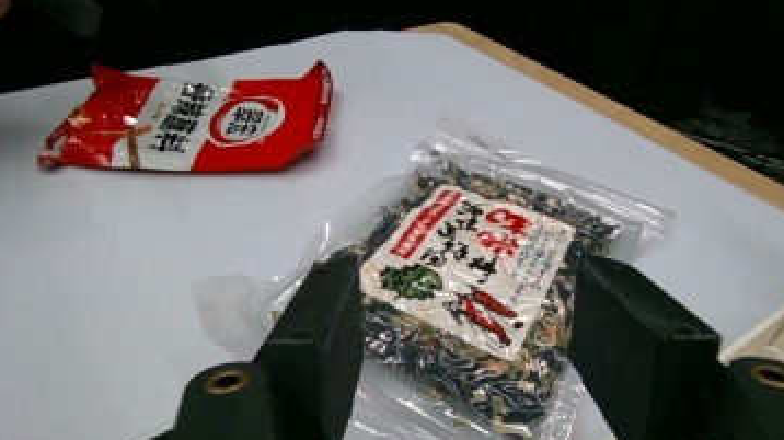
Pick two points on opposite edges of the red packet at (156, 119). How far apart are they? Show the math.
True size: about 20.0 cm
Opposite edges: (63, 121), (326, 116)
Apparent size = sqrt((326 - 63)^2 + (121 - 116)^2) = 263 px
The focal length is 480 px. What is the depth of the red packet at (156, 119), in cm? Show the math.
Depth = focal length * true size / apparent size = 480 * 20.0 / 263 = 36.5 cm
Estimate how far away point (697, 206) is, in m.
0.36
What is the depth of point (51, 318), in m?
0.26
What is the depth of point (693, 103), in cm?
190.3
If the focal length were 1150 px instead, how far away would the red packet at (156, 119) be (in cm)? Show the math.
Depth = focal length * true size / apparent size = 1150 * 20.0 / 263 = 87.5 cm
